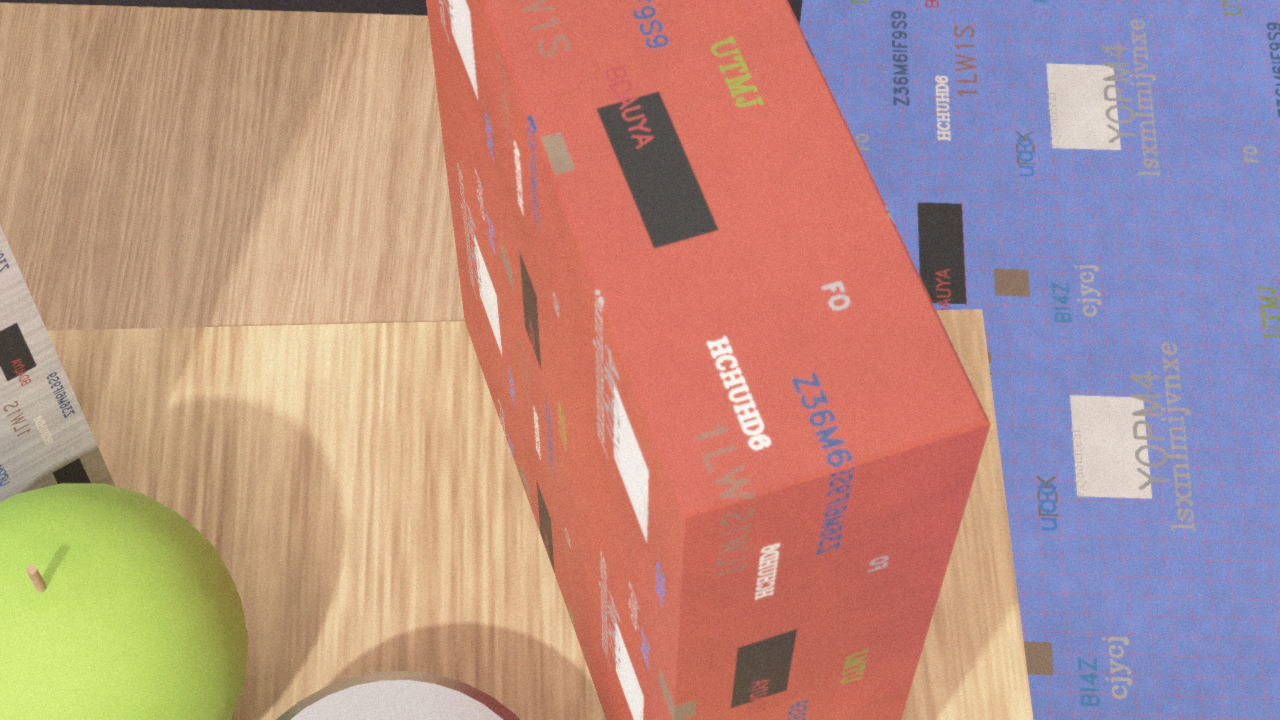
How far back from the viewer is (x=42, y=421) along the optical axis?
56.8cm

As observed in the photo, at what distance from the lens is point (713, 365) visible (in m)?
0.40

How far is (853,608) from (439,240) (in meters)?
0.26

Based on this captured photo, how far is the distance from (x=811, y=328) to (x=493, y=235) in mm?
144

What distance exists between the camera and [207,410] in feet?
2.08

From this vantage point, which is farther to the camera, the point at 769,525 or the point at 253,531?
the point at 253,531

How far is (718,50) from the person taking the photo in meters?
0.43

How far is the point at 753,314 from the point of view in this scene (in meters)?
0.40

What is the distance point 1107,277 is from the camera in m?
1.44

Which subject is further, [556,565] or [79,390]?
[79,390]

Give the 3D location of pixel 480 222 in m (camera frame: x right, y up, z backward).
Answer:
(-0.039, 0.034, -0.543)

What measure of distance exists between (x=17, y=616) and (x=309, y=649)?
0.324 ft

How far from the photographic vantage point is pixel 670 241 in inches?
16.10

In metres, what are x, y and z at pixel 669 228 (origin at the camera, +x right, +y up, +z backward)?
(0.005, 0.024, -0.410)

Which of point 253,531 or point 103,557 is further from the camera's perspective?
point 253,531

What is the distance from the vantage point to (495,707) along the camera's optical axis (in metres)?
0.56

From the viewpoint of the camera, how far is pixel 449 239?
0.67 meters

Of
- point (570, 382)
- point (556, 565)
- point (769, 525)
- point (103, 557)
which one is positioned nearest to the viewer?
point (769, 525)

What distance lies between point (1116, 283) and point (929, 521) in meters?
1.05

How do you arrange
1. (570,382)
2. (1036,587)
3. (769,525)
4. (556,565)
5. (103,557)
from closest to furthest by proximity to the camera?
(769,525) < (570,382) < (103,557) < (556,565) < (1036,587)

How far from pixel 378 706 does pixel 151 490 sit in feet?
0.36

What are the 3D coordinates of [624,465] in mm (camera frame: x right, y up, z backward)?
(-3, -20, -431)

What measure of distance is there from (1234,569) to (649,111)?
99.9 centimetres
